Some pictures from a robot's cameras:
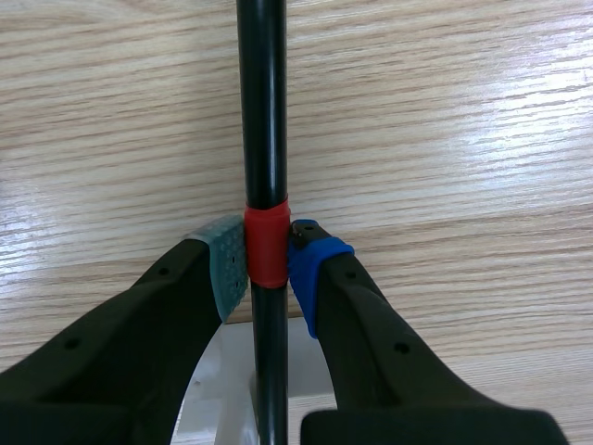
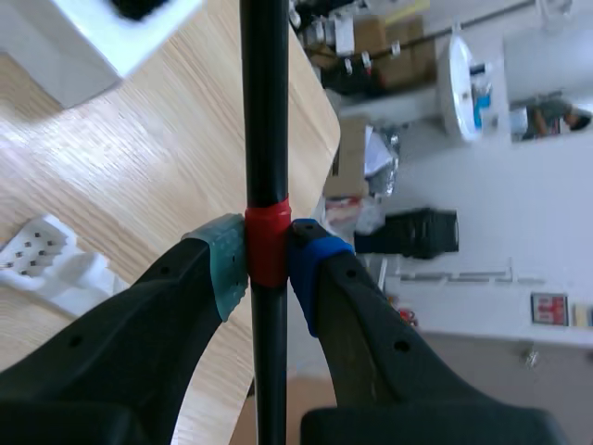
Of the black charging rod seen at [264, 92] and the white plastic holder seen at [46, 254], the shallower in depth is the black charging rod.
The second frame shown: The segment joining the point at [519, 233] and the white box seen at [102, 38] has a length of 235.1 cm.
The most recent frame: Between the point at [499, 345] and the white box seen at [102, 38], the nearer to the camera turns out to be the white box seen at [102, 38].
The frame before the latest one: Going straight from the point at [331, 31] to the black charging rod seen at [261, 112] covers 3.6 cm.
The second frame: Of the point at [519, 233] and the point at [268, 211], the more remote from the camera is the point at [519, 233].
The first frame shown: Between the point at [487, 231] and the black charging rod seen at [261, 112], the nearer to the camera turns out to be the black charging rod seen at [261, 112].
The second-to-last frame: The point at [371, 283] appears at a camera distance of 8.4 cm.
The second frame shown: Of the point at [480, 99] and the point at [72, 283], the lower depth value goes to the point at [72, 283].
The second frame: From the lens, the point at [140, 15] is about 23.3 cm away.
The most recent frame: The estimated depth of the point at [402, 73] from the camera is 224.0 cm.
